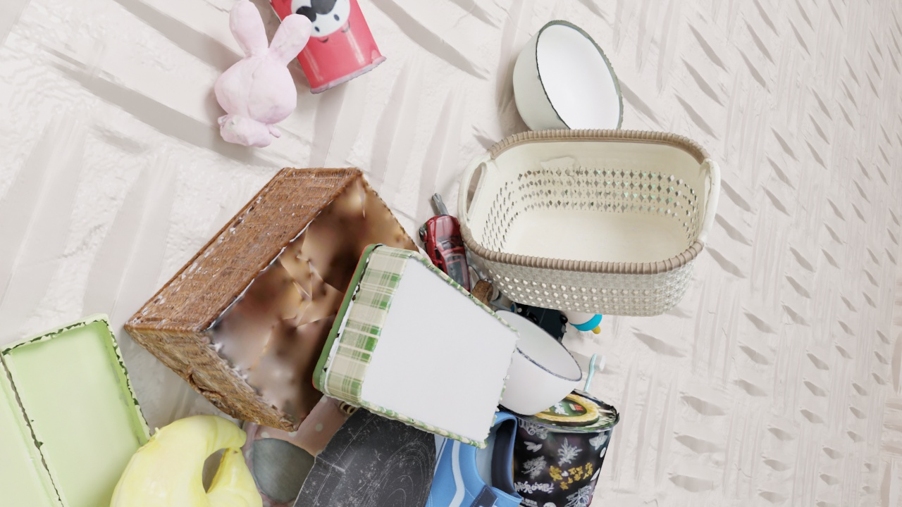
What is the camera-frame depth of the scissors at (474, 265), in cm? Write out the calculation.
Opposite edges: (431, 196), (507, 310)
Actual size parallel to the image plane ≈ 15.2 cm
Size in pixels = √((507 - 431)² + (310 - 196)²) = 137 px
Focal length ≈ 650 px
Distance from the camera = focal length × actual size / size in pixels = 650 × 15.2 / 137 = 72.1 cm
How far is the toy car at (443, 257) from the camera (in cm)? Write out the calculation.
Opposite edges: (447, 214), (466, 289)
Actual size parallel to the image plane ≈ 8.0 cm
Size in pixels = √((466 - 447)² + (289 - 214)²) = 77 px
Distance from the camera = focal length × actual size / size in pixels = 650 × 8.0 / 77 = 67.5 cm
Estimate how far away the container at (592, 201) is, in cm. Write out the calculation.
Opposite edges: (457, 219), (714, 219)
Actual size parallel to the image plane ≈ 26.8 cm
Size in pixels = 714 - 457 = 257 px
Distance from the camera = focal length × actual size / size in pixels = 650 × 26.8 / 257 = 67.8 cm
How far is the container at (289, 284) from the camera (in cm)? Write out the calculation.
Opposite edges: (385, 202), (197, 391)
Actual size parallel to the image plane ≈ 20.8 cm
Size in pixels = √((385 - 197)² + (391 - 202)²) = 267 px
Distance from the camera = focal length × actual size / size in pixels = 650 × 20.8 / 267 = 50.6 cm
